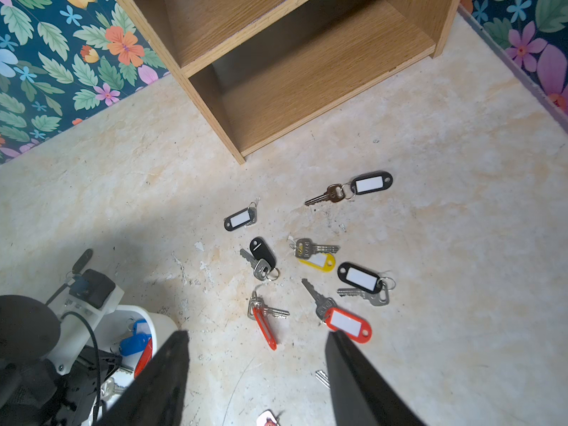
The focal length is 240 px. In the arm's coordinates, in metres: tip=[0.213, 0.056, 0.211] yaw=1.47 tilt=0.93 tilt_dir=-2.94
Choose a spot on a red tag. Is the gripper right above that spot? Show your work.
Red tag: at (340, 320)
Where the gripper would land: (318, 328)
Gap right in the image: about 0.024 m
Gap up in the image: about 0.008 m
Image right, in the arm's axes = (cos(yaw), sin(yaw)) = (cos(1.47), sin(1.47)) = (0.101, 0.995)
Image up, in the arm's axes = (-sin(yaw), cos(yaw)) = (-0.995, 0.101)
Move = gap right * image right + gap up * image up = 0.024 * (0.101, 0.995) + 0.008 * (-0.995, 0.101) = (-0.006, 0.025) m
Goal = tip + move = (0.213, 0.056) + (-0.006, 0.025) = (0.207, 0.081) m
Distance to move = sqrt((-0.006)^2 + 0.025^2) = 0.026 m
Lined up (within 0.02 m)? 0.026 >= 0.02, so no
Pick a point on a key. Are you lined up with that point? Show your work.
Key: at (335, 194)
Where the gripper would land: (318, 328)
Gap right in the image: about 0.038 m
Gap up in the image: about 0.151 m
Image right, in the arm's axes = (cos(yaw), sin(yaw)) = (cos(1.47), sin(1.47)) = (0.101, 0.995)
Image up, in the arm's axes = (-sin(yaw), cos(yaw)) = (-0.995, 0.101)
Move = gap right * image right + gap up * image up = 0.038 * (0.101, 0.995) + 0.151 * (-0.995, 0.101) = (-0.146, 0.053) m
Goal = tip + move = (0.213, 0.056) + (-0.146, 0.053) = (0.067, 0.109) m
Distance to move = sqrt((-0.146)^2 + 0.053^2) = 0.155 m
Lined up (within 0.02 m)? 0.155 >= 0.02, so no
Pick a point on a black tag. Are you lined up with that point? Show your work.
Black tag: at (259, 249)
Where the gripper would land: (318, 328)
Gap right in the image: about -0.067 m
Gap up in the image: about 0.091 m
Image right, in the arm's axes = (cos(yaw), sin(yaw)) = (cos(1.47), sin(1.47)) = (0.101, 0.995)
Image up, in the arm's axes = (-sin(yaw), cos(yaw)) = (-0.995, 0.101)
Move = gap right * image right + gap up * image up = -0.067 * (0.101, 0.995) + 0.091 * (-0.995, 0.101) = (-0.097, -0.057) m
Goal = tip + move = (0.213, 0.056) + (-0.097, -0.057) = (0.116, -0.001) m
Distance to move = sqrt((-0.097)^2 + (-0.057)^2) = 0.113 m
Lined up (within 0.02 m)? 0.113 >= 0.02, so no
